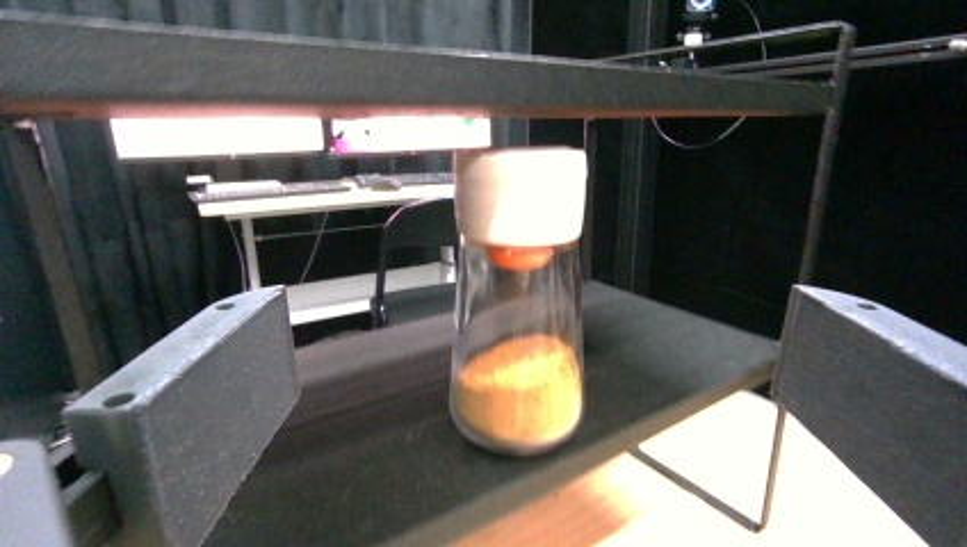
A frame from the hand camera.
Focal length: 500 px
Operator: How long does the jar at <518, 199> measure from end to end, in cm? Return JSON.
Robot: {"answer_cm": 13.9}
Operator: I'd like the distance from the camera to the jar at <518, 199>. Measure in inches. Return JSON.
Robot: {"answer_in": 7.9}
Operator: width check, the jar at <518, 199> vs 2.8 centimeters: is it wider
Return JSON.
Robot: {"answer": true}
